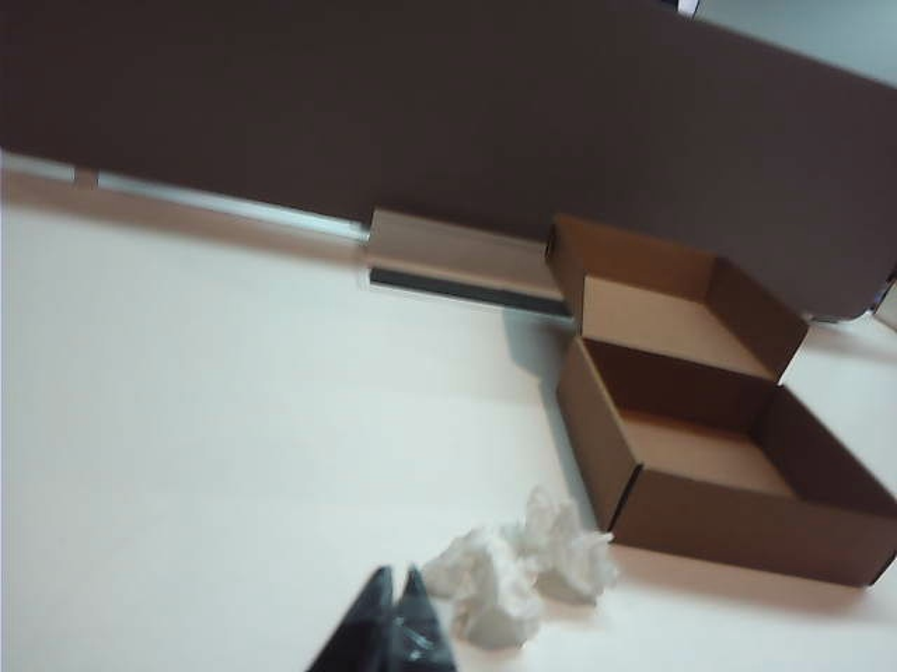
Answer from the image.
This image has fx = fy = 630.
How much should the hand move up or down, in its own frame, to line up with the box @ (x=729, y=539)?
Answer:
down 0.243 m
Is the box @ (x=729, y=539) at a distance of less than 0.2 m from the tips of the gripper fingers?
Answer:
no
